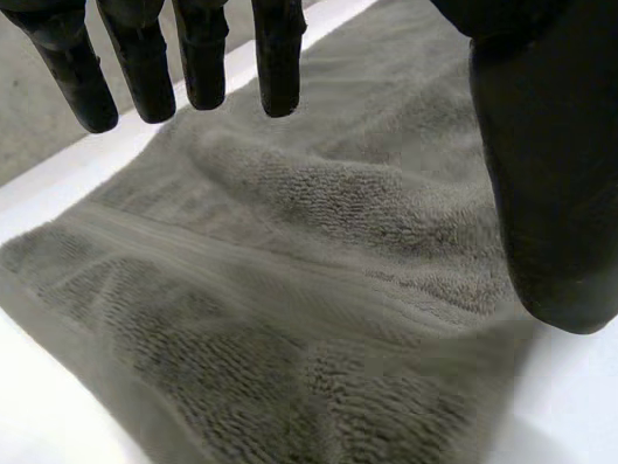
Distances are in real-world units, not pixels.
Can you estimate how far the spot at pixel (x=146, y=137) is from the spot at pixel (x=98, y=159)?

2.6 inches

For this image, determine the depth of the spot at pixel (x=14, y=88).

23.6 inches

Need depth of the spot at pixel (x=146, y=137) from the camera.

22.3 inches

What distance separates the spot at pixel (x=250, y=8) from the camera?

30.1 inches

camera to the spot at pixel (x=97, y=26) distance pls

25.2 inches

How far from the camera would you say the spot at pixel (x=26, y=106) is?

24.1 inches

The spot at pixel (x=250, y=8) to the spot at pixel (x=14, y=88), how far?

15.1 inches

